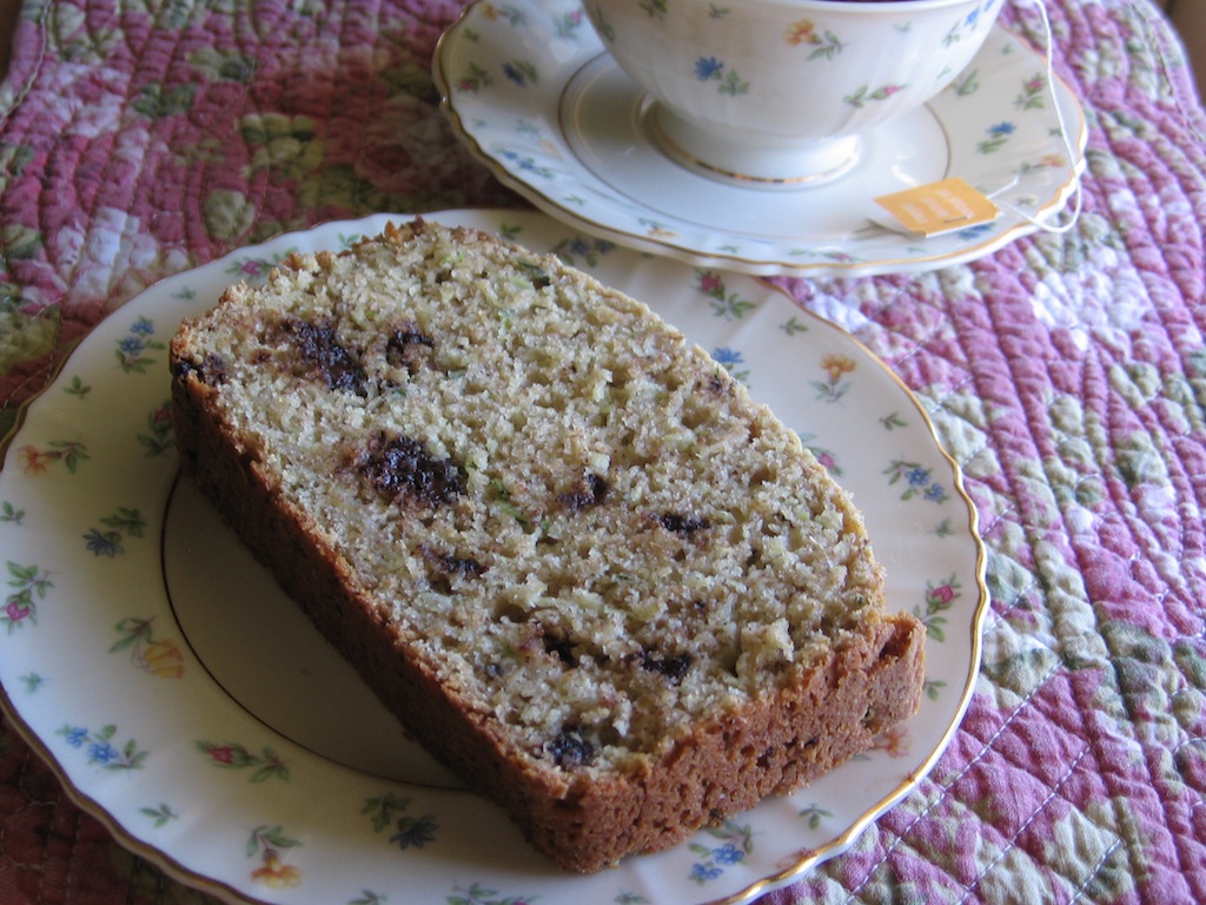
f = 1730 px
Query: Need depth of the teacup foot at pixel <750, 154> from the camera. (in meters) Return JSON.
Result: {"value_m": 0.386}
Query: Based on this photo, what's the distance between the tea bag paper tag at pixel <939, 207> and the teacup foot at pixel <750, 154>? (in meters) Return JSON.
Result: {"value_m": 0.043}
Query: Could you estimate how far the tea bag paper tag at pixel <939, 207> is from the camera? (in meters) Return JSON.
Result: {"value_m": 0.376}
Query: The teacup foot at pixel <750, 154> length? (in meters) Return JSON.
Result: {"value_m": 0.045}
